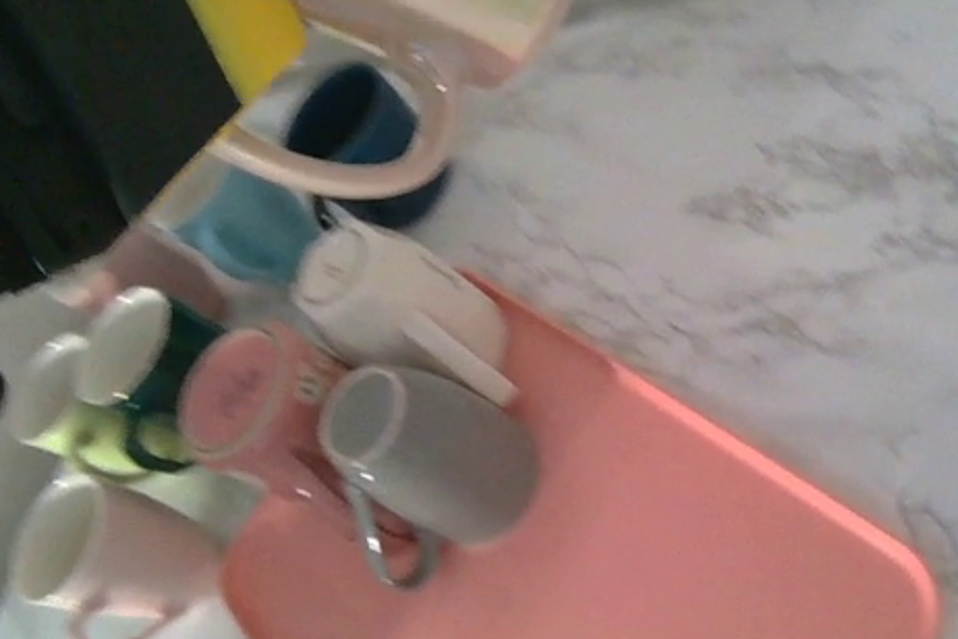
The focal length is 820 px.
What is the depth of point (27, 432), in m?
0.554
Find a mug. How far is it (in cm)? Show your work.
Location: (98, 548)
Endpoints: (45, 488), (168, 624)
Size in pixels = sqrt((168 - 45)^2 + (624 - 488)^2) = 183 px
True size ≈ 11.5 cm
Depth = focal length * true size / size in pixels = 820 * 11.5 / 183 = 51.5 cm
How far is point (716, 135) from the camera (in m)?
0.490
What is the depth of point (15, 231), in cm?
16.9
